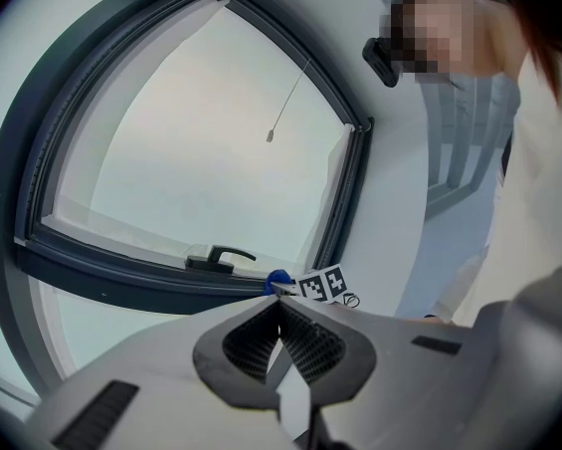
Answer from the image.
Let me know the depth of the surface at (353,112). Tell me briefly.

Looks like 508 millimetres.

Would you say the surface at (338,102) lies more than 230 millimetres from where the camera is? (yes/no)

yes

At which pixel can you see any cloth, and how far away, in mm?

(279,278), 395 millimetres

